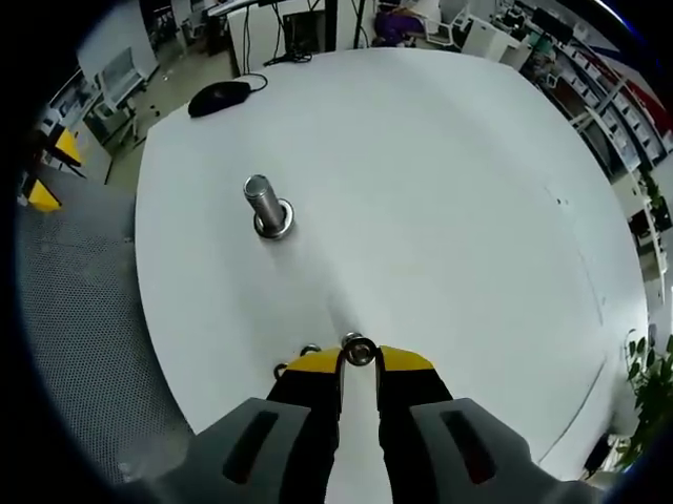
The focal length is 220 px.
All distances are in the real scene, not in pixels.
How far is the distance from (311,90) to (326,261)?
0.867ft

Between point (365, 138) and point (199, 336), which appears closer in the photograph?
point (199, 336)

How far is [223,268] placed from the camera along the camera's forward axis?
7.09 inches

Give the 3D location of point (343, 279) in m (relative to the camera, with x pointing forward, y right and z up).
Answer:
(0.184, -0.006, -0.024)

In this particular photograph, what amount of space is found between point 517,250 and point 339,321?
21.3 centimetres

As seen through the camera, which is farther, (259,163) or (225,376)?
(259,163)

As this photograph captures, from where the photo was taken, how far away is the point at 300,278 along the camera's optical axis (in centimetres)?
18.2

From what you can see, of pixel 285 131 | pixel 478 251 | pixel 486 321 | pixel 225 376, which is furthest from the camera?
pixel 285 131

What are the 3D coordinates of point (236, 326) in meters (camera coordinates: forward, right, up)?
(0.165, -0.098, -0.064)

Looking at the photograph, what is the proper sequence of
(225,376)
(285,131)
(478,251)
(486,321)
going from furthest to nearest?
(285,131), (478,251), (486,321), (225,376)

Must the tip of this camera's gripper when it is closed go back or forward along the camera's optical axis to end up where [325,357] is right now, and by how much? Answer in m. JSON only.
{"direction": "back", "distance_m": 0.034}

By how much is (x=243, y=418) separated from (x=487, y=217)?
0.265m

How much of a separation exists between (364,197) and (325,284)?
0.090 metres

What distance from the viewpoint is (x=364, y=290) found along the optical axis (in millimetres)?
182

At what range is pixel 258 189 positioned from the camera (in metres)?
0.132

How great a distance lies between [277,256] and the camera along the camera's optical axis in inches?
7.34

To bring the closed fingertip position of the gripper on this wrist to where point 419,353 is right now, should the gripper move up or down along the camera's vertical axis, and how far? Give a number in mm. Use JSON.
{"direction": "down", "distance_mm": 31}

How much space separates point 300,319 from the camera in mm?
172

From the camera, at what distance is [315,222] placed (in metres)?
0.199

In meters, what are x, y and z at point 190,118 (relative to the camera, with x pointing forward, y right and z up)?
(0.248, -0.265, 0.222)

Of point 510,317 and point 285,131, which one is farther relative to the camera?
point 285,131

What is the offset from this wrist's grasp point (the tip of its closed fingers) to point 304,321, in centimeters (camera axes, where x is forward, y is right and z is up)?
(4.4, -4.8, -0.2)

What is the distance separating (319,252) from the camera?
0.190 m

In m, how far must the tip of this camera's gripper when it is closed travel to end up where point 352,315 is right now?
0.049

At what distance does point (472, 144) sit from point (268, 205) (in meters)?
0.276

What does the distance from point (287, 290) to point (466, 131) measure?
1.030 feet

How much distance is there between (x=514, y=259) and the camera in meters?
0.201
